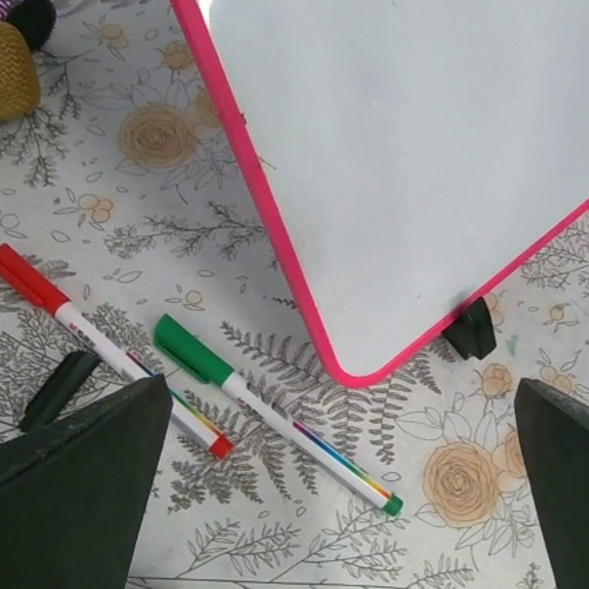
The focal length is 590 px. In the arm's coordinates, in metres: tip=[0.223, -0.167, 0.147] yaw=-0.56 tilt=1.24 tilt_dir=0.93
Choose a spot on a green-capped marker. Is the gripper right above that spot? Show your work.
Green-capped marker: pixel (273, 412)
Where the gripper would land: (275, 458)
Error right in the image ≈ -0.003 m
Error up in the image ≈ 0.020 m
Image right, in the arm's axes = (cos(yaw), sin(yaw)) = (cos(-0.56), sin(-0.56)) = (0.847, -0.531)
Image up, in the arm's axes = (-sin(yaw), cos(yaw)) = (0.531, 0.847)
Move = error right × image right + error up × image up = -0.003 × (0.847, -0.531) + 0.020 × (0.531, 0.847) = (0.008, 0.019) m
New position = tip + move = (0.223, -0.167) + (0.008, 0.019) = (0.231, -0.148) m
Length of the move = √(0.008² + 0.019²) = 0.021 m
Lined up (within 0.02 m)? 0.021 ≥ 0.02, so no
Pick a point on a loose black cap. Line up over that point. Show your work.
Loose black cap: pixel (58, 388)
Where the gripper would land: (275, 458)
Error right in the image ≈ -0.096 m
Error up in the image ≈ 0.026 m
Image right, in the arm's axes = (cos(yaw), sin(yaw)) = (cos(-0.56), sin(-0.56)) = (0.847, -0.531)
Image up, in the arm's axes = (-sin(yaw), cos(yaw)) = (0.531, 0.847)
Move = error right × image right + error up × image up = -0.096 × (0.847, -0.531) + 0.026 × (0.531, 0.847) = (-0.068, 0.073) m
New position = tip + move = (0.223, -0.167) + (-0.068, 0.073) = (0.155, -0.094) m
Length of the move = √((-0.068)² + 0.073²) = 0.100 m
Lined up before the move (within 0.02 m)? 0.100 ≥ 0.02, so no
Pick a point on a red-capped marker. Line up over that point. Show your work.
Red-capped marker: pixel (92, 341)
Where the gripper would land: (275, 458)
Error right in the image ≈ -0.085 m
Error up in the image ≈ 0.047 m
Image right, in the arm's axes = (cos(yaw), sin(yaw)) = (cos(-0.56), sin(-0.56)) = (0.847, -0.531)
Image up, in the arm's axes = (-sin(yaw), cos(yaw)) = (0.531, 0.847)
Move = error right × image right + error up × image up = -0.085 × (0.847, -0.531) + 0.047 × (0.531, 0.847) = (-0.047, 0.085) m
New position = tip + move = (0.223, -0.167) + (-0.047, 0.085) = (0.176, -0.082) m
Length of the move = √((-0.047)² + 0.085²) = 0.097 m
Lined up before the move (within 0.02 m)? 0.097 ≥ 0.02, so no
